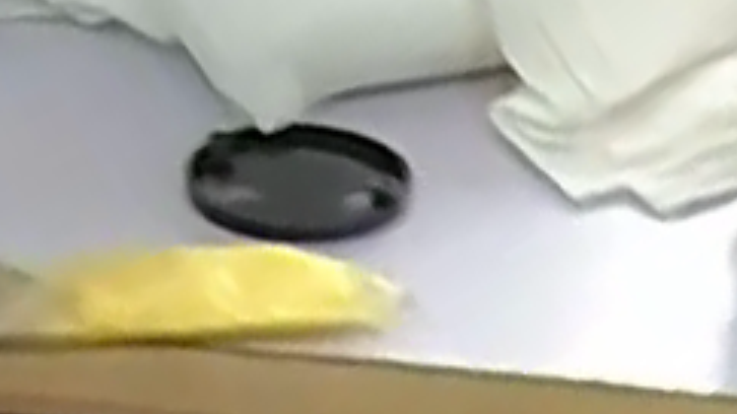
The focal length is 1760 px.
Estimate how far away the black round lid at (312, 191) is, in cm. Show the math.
Endpoints: (185, 182), (411, 182)
Physical span ≈ 3.9 cm
Span in pixels = 411 - 185 = 226 px
Distance from the camera = focal length * physical span / span in pixels = 1760 * 3.9 / 226 = 30.4 cm
